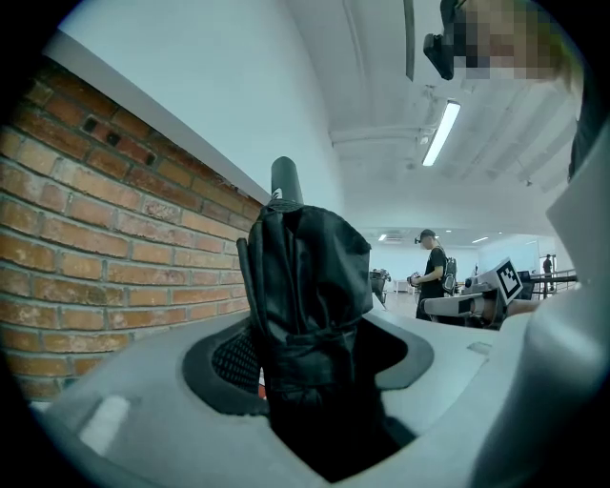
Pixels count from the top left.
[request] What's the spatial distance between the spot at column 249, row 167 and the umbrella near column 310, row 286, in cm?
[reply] I'd say 47.3 cm.
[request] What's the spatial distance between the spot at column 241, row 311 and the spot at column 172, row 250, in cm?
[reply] I'd say 39.5 cm.
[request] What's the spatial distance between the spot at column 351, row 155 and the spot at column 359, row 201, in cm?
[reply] I'd say 97.7 cm.
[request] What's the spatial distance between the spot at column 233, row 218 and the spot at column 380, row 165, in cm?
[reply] I'd say 276.8 cm.
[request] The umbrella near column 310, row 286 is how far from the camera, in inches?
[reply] Looks like 3.2 in.
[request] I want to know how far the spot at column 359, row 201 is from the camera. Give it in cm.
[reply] It's 287.6 cm away.
